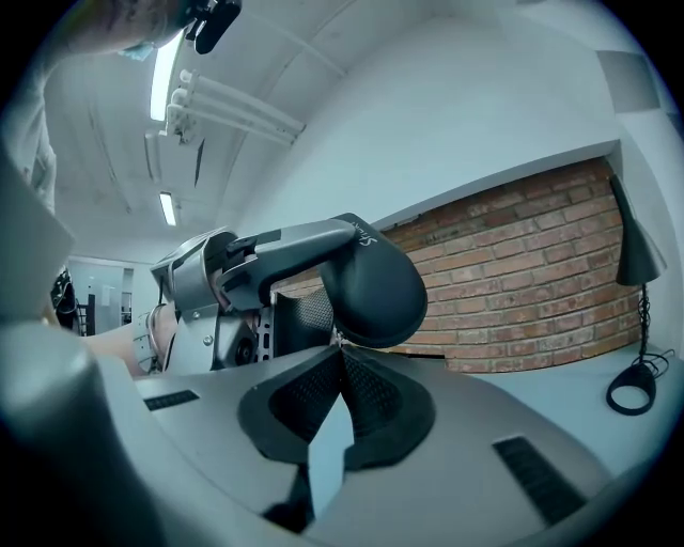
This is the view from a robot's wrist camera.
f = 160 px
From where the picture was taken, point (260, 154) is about 1.825 m away.
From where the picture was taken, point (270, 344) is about 0.124 m away.
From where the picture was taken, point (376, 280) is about 0.114 m away.
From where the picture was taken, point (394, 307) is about 0.109 m away.
